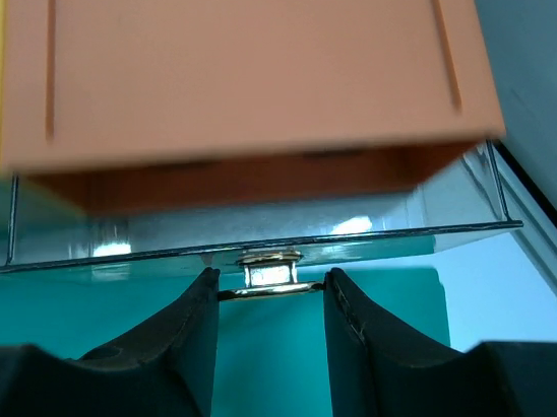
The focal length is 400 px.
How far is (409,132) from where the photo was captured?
13.0 centimetres

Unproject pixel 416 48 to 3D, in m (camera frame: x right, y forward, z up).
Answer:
(0.047, 0.138, 0.055)

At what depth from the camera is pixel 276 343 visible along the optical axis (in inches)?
9.75

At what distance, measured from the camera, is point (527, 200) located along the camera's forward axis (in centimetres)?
30.9

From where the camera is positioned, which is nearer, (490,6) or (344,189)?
(344,189)

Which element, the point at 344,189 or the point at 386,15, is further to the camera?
the point at 344,189

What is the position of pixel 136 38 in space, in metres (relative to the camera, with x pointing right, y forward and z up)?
(-0.048, 0.134, 0.057)

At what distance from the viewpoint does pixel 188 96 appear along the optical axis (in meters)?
0.130

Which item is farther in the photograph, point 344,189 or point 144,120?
point 344,189

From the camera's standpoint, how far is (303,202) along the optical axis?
20.1 cm

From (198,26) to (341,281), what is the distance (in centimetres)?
9.7

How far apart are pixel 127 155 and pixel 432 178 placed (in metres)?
0.127

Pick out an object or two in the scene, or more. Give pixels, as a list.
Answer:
- clear drawer (250, 234)

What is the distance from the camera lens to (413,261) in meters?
0.276

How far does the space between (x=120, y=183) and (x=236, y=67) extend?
0.092 metres

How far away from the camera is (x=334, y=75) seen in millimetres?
135

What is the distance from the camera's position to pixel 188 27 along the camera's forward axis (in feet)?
0.447

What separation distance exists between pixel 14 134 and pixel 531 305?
31.2 centimetres
